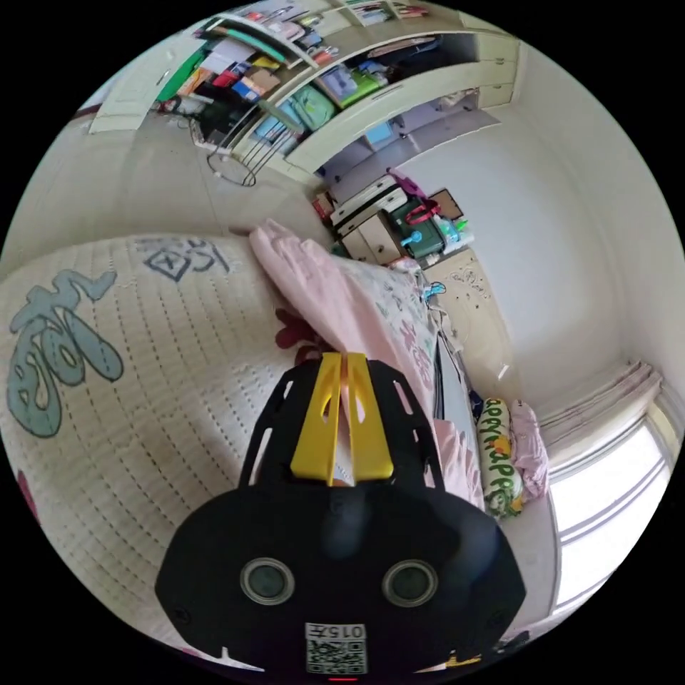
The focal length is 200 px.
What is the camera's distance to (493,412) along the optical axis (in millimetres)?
1594

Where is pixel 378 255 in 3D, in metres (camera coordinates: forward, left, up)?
(1.555, -0.258, 0.790)

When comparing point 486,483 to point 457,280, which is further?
point 457,280

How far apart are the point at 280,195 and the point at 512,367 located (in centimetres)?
295.5

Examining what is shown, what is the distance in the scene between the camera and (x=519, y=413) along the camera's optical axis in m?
1.44

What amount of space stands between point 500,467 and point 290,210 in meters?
2.60

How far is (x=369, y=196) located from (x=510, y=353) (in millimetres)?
2208

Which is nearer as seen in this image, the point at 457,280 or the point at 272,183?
the point at 272,183

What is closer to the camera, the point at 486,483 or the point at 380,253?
the point at 486,483

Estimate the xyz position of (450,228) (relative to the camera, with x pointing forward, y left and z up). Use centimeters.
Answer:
(154.6, -97.0, 114.2)

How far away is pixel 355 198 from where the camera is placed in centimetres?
156.5

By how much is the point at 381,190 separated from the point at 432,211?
0.50 m

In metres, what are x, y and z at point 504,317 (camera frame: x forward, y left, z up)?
(1.788, -1.719, 0.362)

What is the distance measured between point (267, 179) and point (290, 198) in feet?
0.94

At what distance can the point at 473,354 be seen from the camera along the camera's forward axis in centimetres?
196.2

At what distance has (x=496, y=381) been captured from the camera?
194.5cm

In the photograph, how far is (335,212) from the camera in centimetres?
167.0

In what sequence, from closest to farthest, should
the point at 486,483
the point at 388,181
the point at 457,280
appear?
the point at 486,483
the point at 388,181
the point at 457,280

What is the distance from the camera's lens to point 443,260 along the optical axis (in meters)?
1.83

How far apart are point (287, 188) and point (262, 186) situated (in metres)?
0.35

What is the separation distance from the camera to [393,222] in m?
1.60

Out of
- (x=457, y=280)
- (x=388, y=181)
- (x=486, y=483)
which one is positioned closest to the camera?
(x=486, y=483)

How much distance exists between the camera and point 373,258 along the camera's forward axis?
5.160 feet
